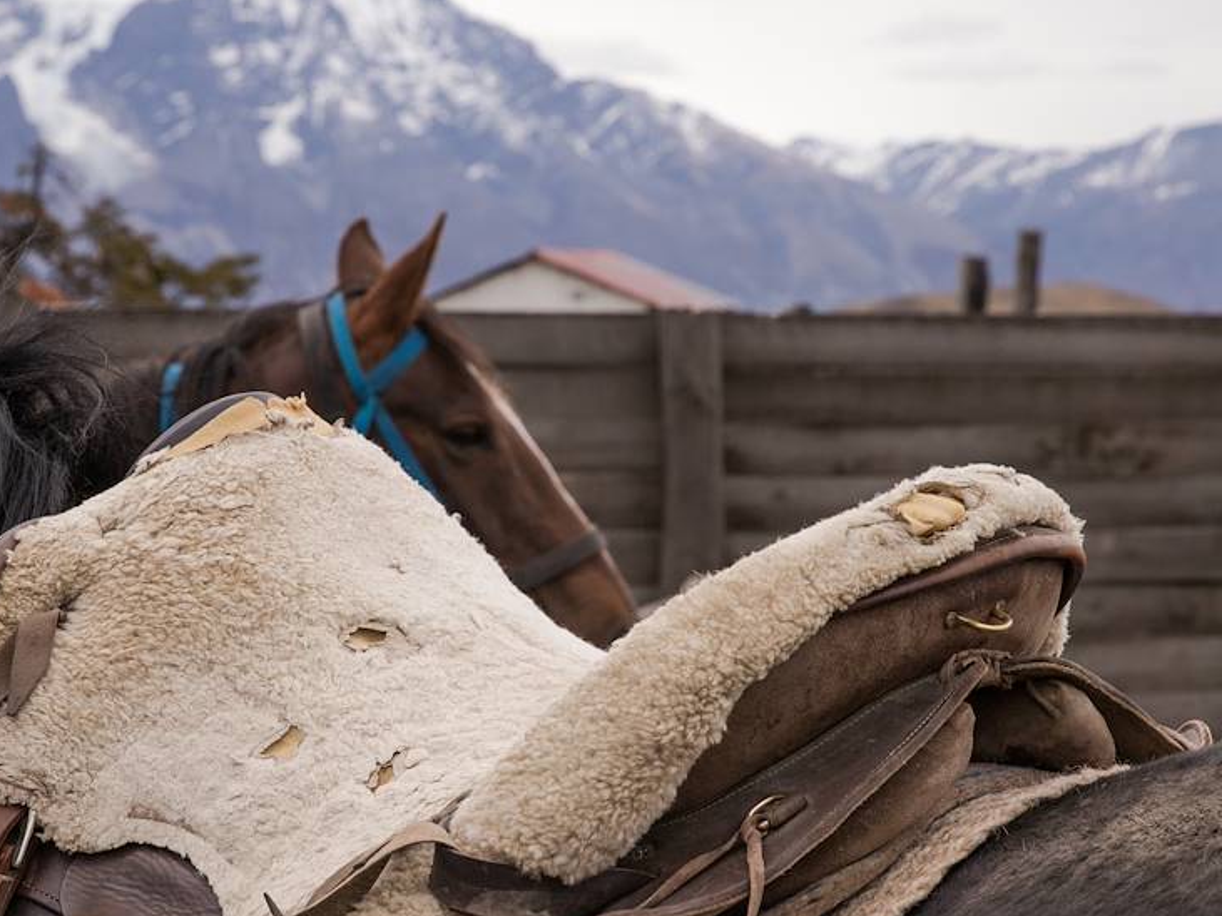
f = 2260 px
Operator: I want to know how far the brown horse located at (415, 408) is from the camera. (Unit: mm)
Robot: 2726 mm
